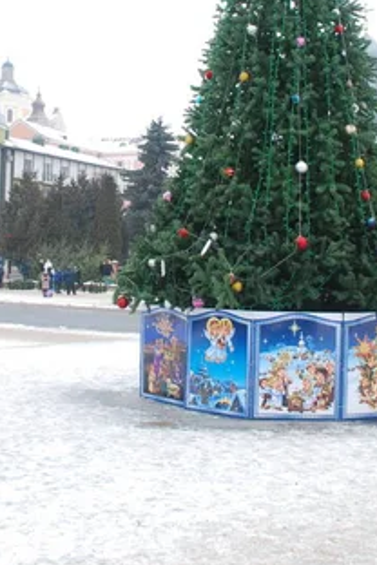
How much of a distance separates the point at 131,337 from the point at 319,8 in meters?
11.4

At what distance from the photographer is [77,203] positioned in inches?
2238

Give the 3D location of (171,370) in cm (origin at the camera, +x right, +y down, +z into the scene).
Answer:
(-20, 99, 1056)

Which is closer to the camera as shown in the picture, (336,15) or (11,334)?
(336,15)

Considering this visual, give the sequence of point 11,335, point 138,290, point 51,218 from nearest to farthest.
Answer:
point 138,290
point 11,335
point 51,218

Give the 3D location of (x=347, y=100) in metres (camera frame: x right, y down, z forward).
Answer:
(1.79, -2.04, 10.09)

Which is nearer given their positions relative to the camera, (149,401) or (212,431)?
(212,431)

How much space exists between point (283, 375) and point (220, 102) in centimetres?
315

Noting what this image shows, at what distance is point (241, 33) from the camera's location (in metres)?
10.1

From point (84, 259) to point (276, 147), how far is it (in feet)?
111

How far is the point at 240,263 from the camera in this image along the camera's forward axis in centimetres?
970

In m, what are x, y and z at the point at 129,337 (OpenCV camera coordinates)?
(-1.30, 1.21, 20.25)

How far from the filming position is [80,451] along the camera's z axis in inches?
312

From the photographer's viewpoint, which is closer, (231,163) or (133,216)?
(231,163)

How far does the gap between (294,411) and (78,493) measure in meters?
3.71

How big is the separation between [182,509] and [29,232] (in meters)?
41.9

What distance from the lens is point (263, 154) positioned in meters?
9.97

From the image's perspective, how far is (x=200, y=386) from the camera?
10141 millimetres

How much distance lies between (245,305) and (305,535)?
4.38 m

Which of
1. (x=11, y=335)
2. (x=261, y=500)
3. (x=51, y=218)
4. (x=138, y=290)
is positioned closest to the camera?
(x=261, y=500)

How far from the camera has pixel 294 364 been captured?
31.8 feet

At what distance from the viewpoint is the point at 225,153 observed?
10.0m

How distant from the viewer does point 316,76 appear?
1026cm
